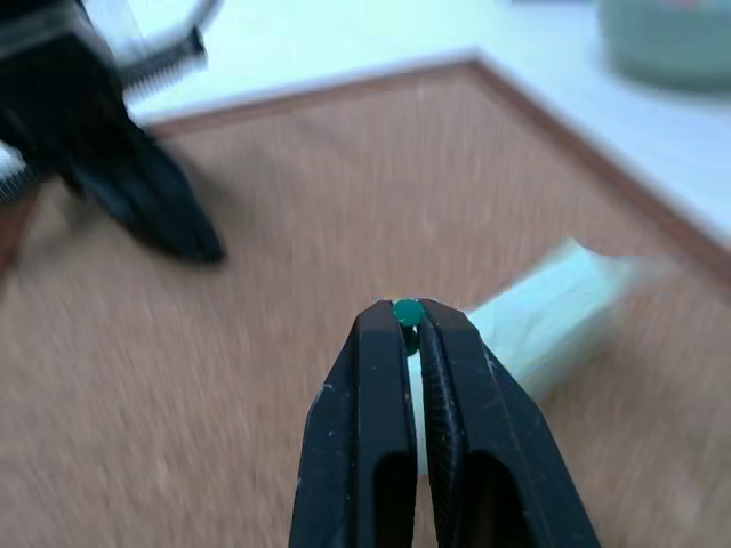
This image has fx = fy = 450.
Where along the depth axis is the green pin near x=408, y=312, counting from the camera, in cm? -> approximately 9.3 cm
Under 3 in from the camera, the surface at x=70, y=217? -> no
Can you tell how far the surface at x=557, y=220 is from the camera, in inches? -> approximately 7.5 in
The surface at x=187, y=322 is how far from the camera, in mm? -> approximately 166 mm
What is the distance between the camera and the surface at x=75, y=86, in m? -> approximately 0.167 m
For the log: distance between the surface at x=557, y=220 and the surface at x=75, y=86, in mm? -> approximately 198 mm
